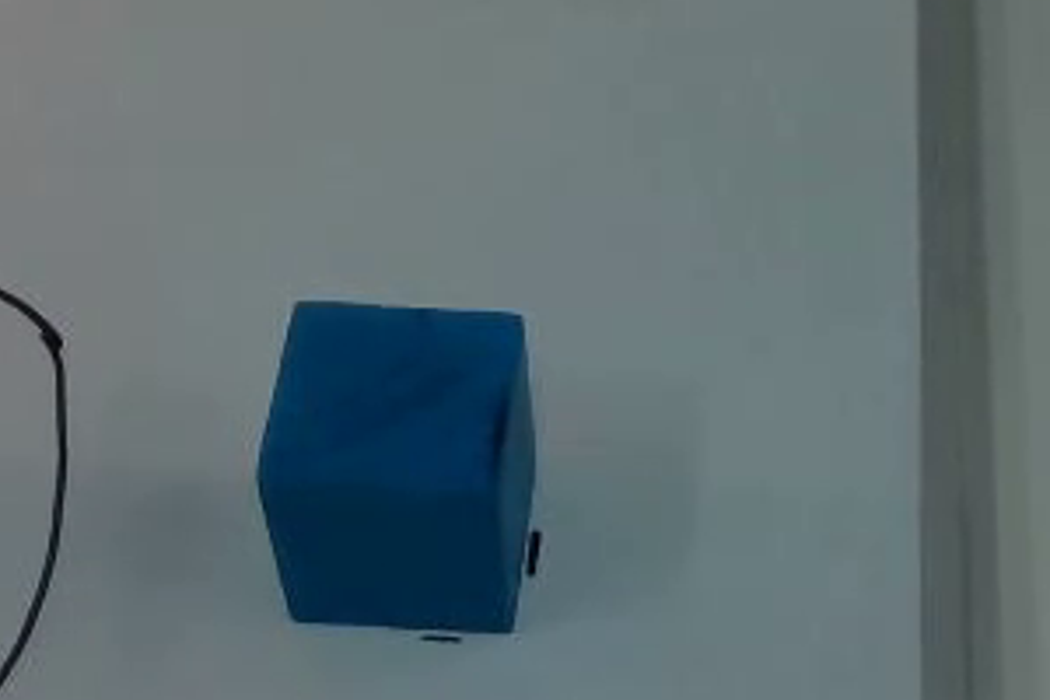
Depth estimate for the blue cube seen at (x=393, y=456), please.
about 428 millimeters
camera to the whiteboard seen at (x=176, y=103) distance pls
about 574 millimeters
How wide should I open the fingers to get around the blue cube seen at (x=393, y=456)?
about 58 millimeters
